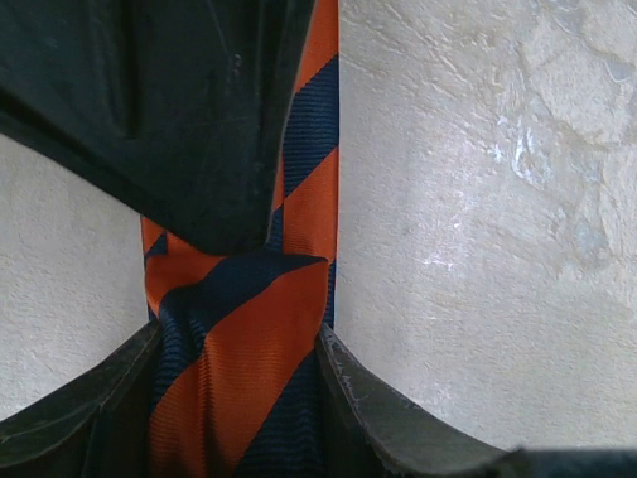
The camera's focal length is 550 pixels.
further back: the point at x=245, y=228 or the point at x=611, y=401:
The point at x=611, y=401
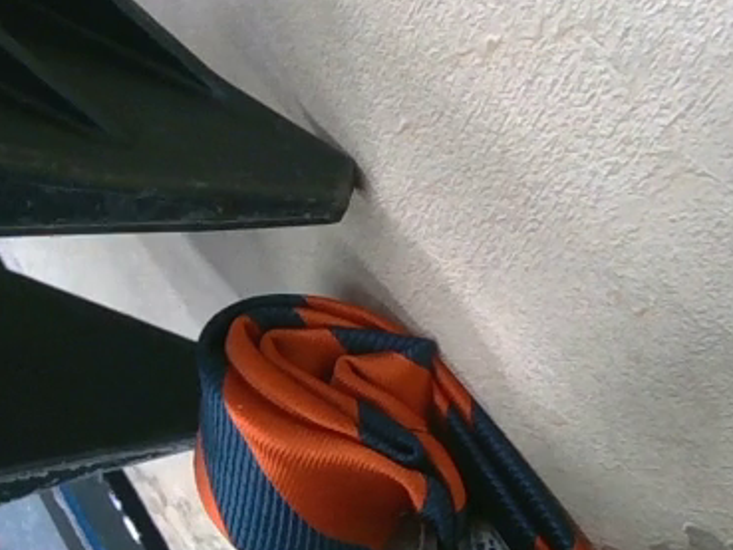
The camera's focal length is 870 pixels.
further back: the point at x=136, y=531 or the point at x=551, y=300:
The point at x=136, y=531
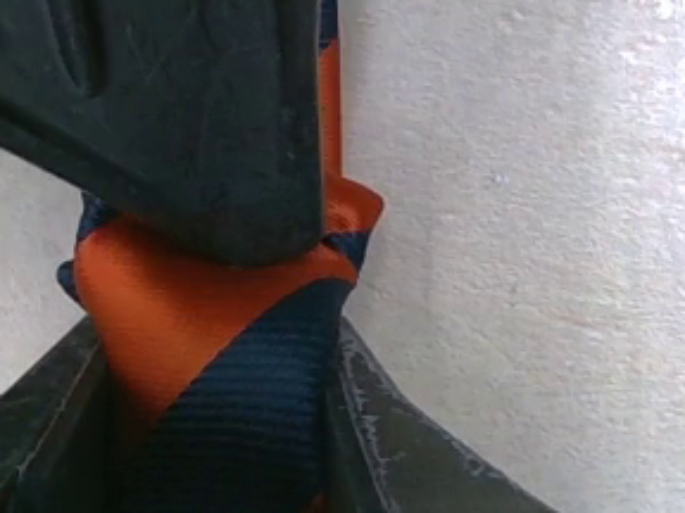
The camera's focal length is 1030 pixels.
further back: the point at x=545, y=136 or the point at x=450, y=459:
The point at x=545, y=136
